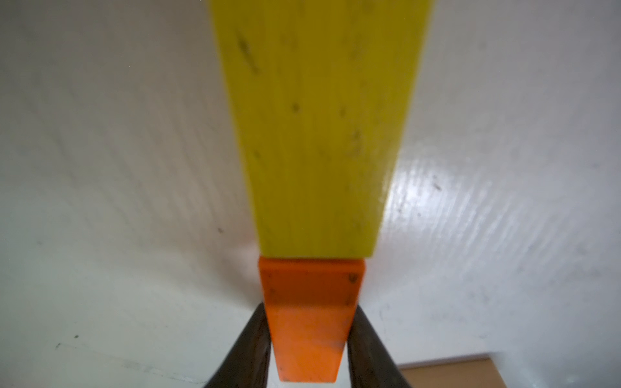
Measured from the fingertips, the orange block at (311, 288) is 4 cm away.
